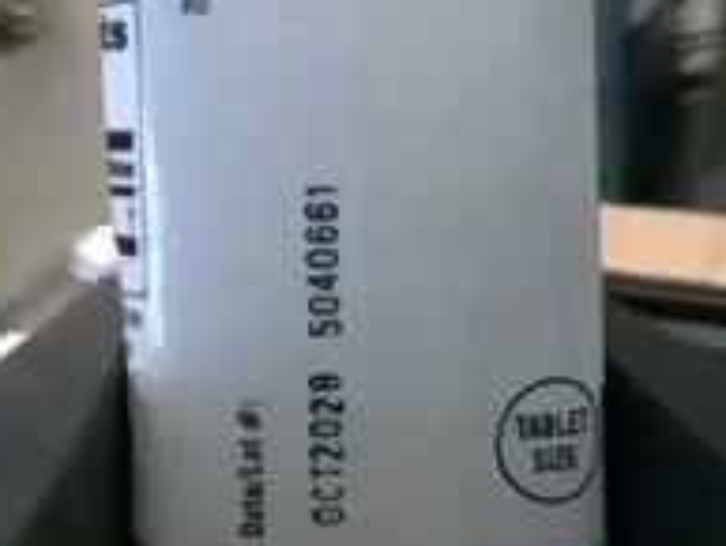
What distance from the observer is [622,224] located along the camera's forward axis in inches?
29.88

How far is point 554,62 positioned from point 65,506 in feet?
0.144

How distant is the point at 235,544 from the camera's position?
85 mm

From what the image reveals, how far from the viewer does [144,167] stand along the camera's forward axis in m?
0.084

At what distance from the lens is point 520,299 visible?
3.36 inches

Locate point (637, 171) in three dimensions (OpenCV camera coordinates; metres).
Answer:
(0.406, -0.156, 1.861)

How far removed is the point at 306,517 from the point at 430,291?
0.057ft

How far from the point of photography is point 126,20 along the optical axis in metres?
0.084

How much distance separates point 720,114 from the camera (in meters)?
2.494

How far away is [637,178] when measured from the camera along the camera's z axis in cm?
187.1

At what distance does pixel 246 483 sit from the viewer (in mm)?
85

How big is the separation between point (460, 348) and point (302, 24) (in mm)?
24

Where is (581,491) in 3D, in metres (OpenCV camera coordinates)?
(0.015, 0.015, 0.089)

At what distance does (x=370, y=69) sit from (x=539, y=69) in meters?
0.012

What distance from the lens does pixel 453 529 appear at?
0.281 feet

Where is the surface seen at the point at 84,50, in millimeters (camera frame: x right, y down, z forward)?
(-949, -754, 4029)
